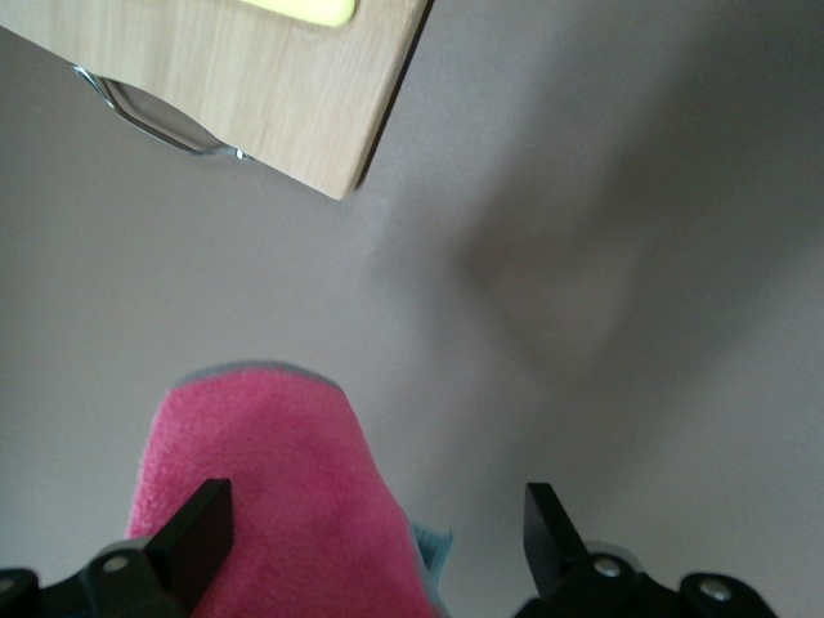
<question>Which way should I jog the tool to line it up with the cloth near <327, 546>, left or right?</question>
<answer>For the cloth near <327, 546>, it's left.</answer>
